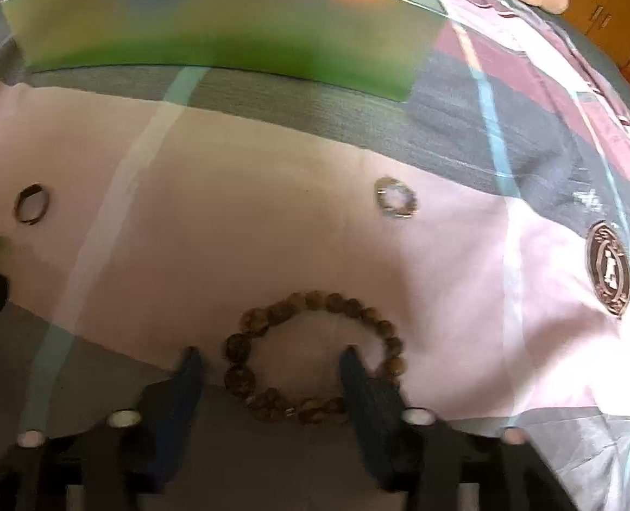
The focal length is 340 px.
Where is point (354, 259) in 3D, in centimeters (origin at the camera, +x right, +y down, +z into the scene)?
(1.8, 0.2, 14.8)

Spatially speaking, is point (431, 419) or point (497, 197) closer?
point (431, 419)

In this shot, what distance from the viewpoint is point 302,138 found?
169mm

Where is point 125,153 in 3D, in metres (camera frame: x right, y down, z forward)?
(-0.094, -0.053, 0.144)

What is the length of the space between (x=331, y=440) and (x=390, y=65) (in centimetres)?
19.5

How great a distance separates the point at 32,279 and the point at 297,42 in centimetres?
18.4

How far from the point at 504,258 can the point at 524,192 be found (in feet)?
0.210

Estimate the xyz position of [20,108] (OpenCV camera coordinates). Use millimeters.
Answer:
(-190, -103, 141)

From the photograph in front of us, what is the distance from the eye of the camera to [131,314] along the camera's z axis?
11.7 cm

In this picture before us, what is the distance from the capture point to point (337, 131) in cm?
17.6

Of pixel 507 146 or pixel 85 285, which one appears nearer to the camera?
pixel 85 285

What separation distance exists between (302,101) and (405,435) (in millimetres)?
175

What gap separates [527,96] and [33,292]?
1.360 feet

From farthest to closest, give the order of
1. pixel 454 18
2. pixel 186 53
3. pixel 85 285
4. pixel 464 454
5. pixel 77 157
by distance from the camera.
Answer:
pixel 454 18 > pixel 186 53 > pixel 77 157 > pixel 85 285 > pixel 464 454

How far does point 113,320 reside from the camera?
114mm

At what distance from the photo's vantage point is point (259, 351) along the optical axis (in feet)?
0.406

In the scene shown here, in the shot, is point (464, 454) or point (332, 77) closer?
point (464, 454)

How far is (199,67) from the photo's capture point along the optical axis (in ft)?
0.580

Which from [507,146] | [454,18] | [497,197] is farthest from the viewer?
[454,18]

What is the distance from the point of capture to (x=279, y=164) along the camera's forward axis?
15.9 cm

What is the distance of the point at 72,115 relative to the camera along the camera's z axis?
14.6 centimetres

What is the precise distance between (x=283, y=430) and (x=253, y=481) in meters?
0.024

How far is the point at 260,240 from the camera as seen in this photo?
142 mm
